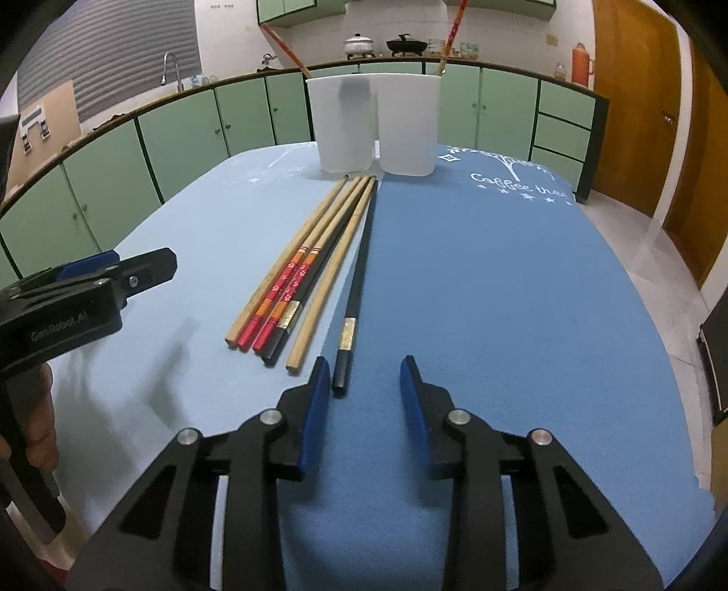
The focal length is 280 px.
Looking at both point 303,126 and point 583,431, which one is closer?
point 583,431

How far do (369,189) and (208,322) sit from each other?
19.3 cm

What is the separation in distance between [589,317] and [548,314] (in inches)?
1.44

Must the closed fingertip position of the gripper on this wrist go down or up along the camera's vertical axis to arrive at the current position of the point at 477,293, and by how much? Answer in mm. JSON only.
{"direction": "up", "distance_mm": 39}

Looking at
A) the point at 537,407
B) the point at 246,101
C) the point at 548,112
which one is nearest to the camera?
the point at 537,407

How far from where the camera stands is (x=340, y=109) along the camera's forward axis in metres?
0.258

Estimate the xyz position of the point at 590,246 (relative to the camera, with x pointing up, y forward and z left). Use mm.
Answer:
(49, 199, -216)

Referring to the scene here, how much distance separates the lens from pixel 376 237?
20.9 centimetres

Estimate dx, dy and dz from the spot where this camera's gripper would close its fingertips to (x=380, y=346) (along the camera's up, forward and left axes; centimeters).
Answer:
(1.2, 1.1, -0.7)

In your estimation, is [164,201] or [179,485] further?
[164,201]

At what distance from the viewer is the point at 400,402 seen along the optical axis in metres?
0.118

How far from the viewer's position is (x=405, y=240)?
0.206m

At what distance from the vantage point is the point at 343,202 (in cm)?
25.0

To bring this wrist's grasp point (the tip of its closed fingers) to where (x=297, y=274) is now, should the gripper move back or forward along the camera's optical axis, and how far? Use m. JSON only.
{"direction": "forward", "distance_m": 0.047}

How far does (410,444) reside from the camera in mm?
104

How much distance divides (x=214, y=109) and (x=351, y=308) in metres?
1.667

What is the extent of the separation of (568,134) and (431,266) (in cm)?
181.4

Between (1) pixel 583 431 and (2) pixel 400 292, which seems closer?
(1) pixel 583 431

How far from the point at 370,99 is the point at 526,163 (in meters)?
0.272

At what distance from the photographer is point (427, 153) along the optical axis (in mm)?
283

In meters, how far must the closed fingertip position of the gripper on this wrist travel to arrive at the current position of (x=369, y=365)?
0.005

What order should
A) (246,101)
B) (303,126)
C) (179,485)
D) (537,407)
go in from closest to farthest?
(179,485), (537,407), (246,101), (303,126)

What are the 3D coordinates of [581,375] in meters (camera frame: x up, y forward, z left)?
(-0.043, 0.115, -0.119)

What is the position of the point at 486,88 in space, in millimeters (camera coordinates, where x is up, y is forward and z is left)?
(1268, 1220, -734)

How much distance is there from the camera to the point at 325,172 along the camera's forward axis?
0.324m

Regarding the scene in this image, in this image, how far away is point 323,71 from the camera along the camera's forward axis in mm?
1555

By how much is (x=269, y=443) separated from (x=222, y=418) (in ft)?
0.213
